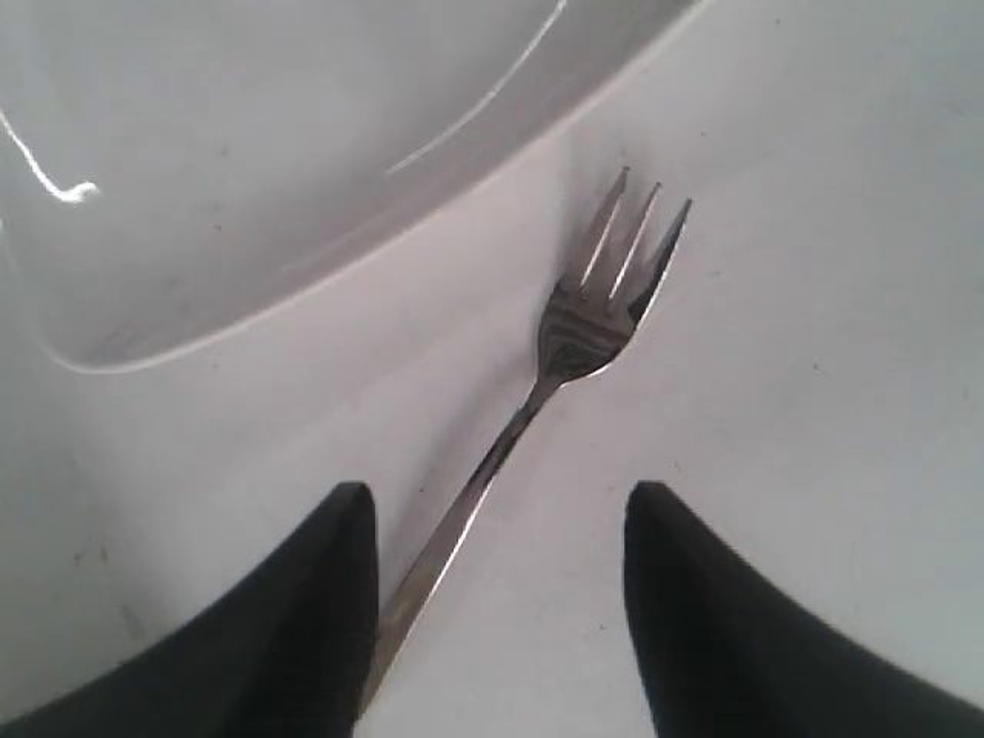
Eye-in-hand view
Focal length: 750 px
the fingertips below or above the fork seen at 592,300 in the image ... Below
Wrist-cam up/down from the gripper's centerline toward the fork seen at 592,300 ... Up
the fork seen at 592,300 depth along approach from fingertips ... 7.4 cm
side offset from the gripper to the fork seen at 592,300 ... 2.4 cm right
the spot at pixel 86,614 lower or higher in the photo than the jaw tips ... Lower
